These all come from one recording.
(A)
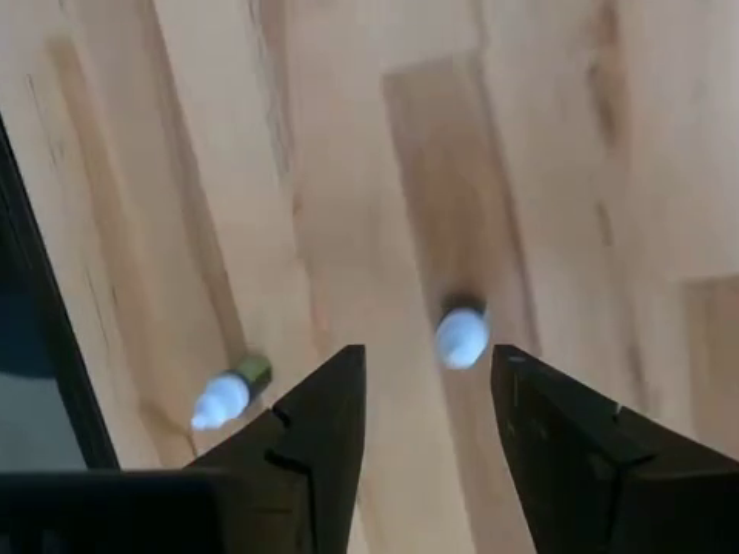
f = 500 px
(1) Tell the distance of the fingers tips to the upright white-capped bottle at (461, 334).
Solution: approximately 8.0cm
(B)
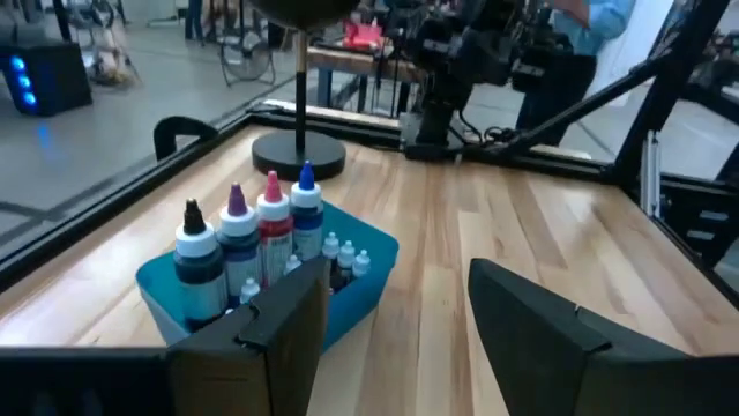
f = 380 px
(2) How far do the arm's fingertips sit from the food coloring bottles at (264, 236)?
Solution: approximately 23.8cm
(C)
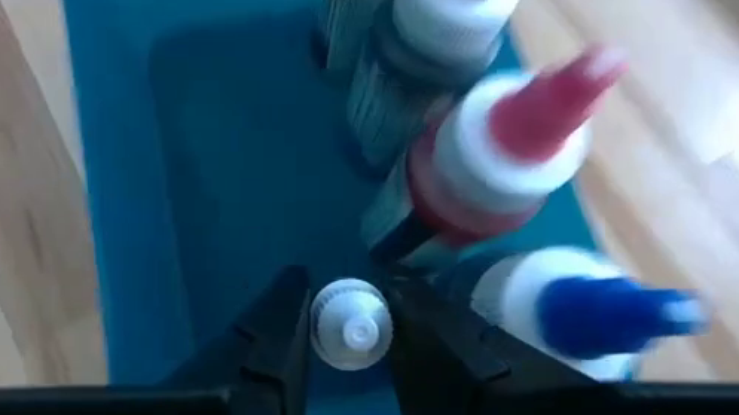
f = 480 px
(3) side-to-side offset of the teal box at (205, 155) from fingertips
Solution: 5.1cm to the left
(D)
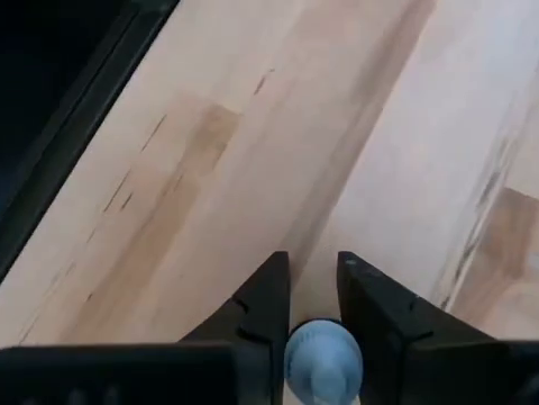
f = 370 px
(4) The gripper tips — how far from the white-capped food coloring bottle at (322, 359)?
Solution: approximately 3.7cm
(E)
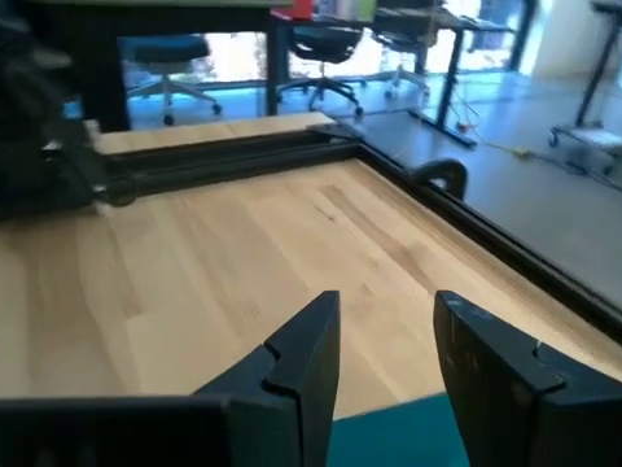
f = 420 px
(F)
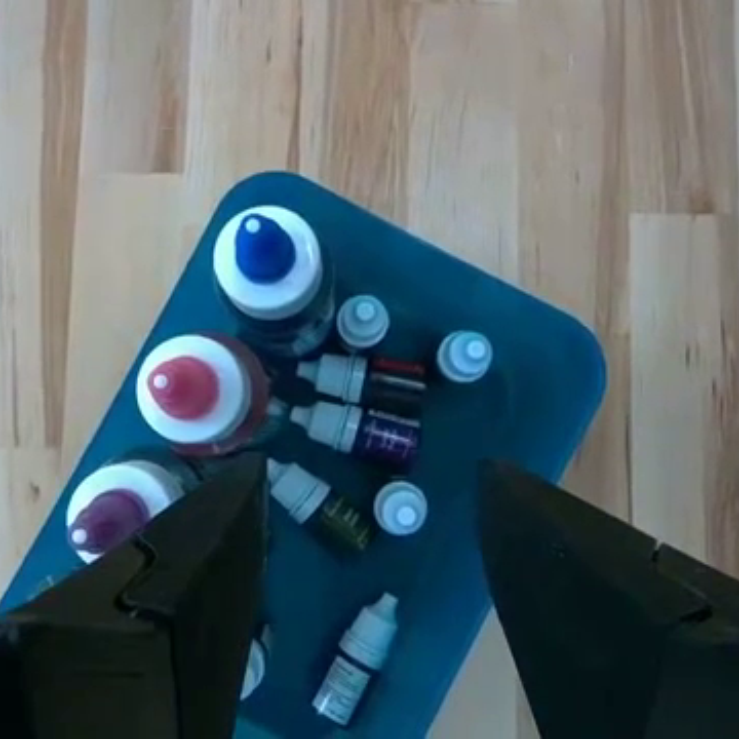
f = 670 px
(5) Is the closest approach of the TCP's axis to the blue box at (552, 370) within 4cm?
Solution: no
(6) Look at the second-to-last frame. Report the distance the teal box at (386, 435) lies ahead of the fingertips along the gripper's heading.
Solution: approximately 4.4cm
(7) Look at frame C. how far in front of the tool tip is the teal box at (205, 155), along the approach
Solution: approximately 9.3cm
